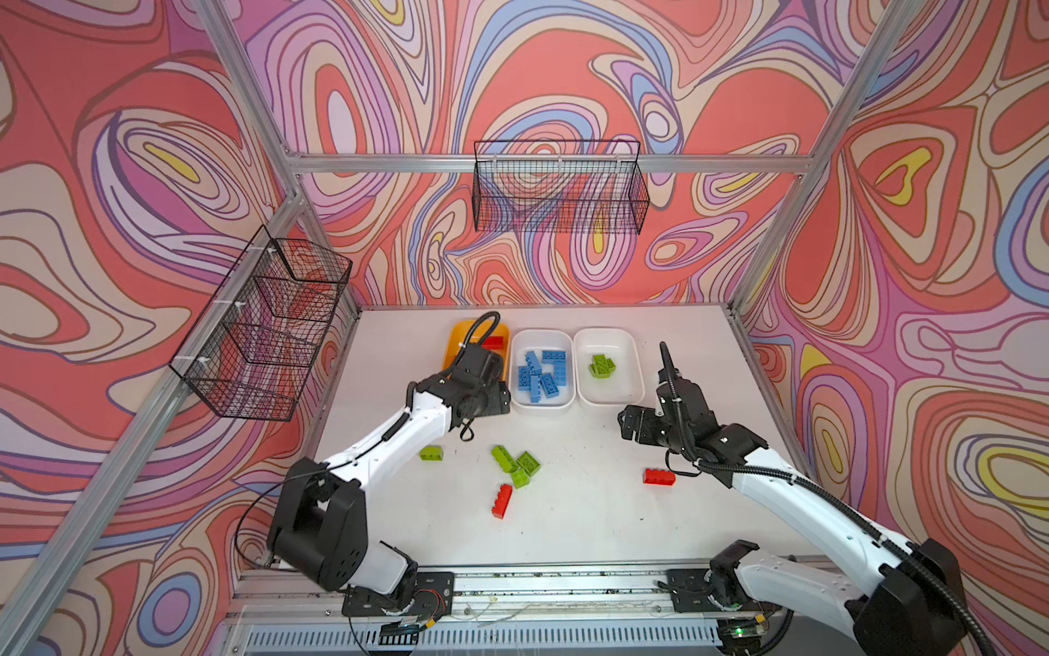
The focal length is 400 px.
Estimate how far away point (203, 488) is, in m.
0.69
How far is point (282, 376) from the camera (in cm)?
76.7
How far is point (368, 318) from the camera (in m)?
1.25
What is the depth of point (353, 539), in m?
0.44
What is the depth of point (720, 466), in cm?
56.9
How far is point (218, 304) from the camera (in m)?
0.71
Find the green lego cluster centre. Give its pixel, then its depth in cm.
(522, 469), 89.0 cm
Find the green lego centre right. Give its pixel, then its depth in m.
(604, 372), 1.038 m
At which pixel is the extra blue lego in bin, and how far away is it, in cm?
(561, 368), 107.8 cm
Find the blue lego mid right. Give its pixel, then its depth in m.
(548, 356), 1.088 m
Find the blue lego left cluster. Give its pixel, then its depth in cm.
(524, 374), 105.1 cm
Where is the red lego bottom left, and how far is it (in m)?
(502, 498), 0.845 m
